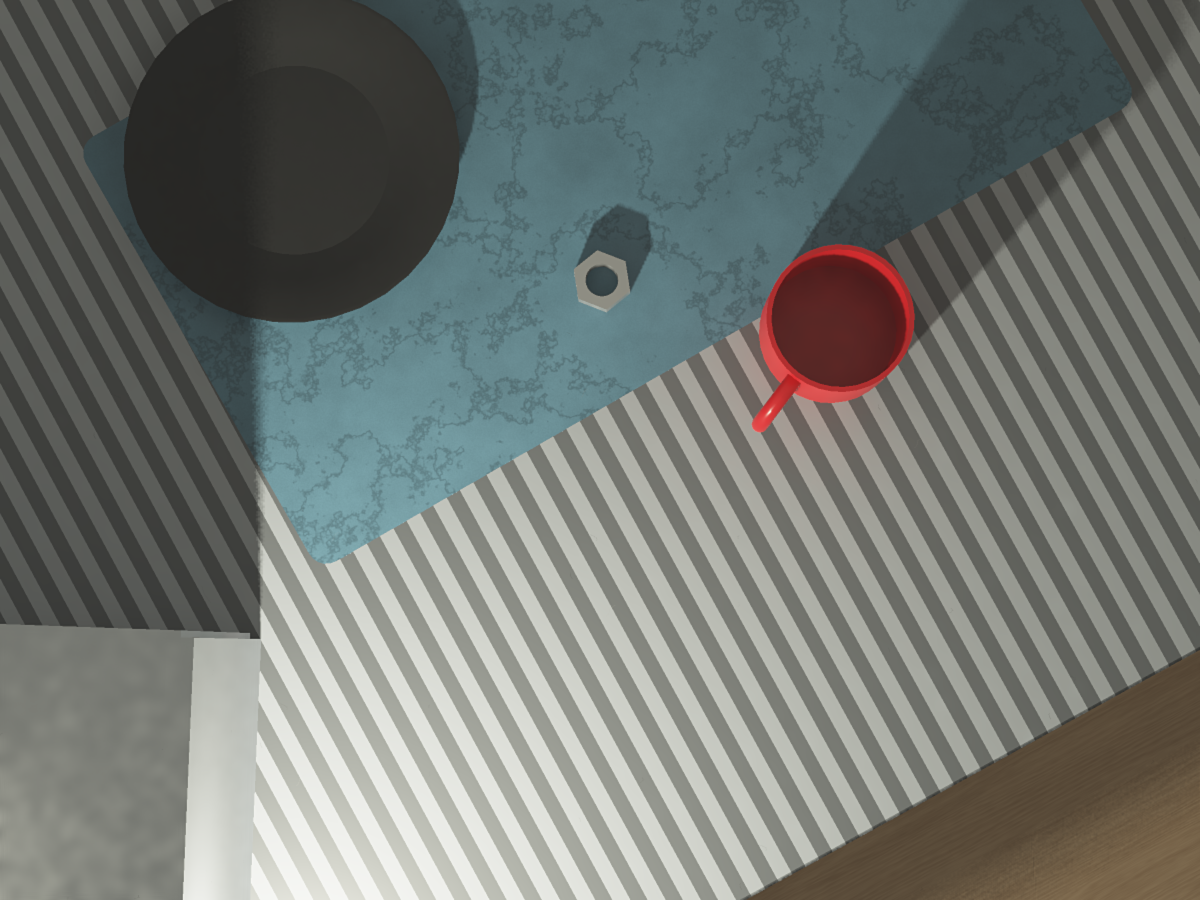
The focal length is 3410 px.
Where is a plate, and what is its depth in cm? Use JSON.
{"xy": [291, 157], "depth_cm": 211.3}
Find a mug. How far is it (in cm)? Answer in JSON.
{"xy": [833, 327], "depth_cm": 210.7}
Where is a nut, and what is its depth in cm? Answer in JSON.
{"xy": [601, 262], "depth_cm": 209.6}
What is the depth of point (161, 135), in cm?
210.3
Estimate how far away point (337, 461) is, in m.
2.106
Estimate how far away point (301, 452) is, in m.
2.106
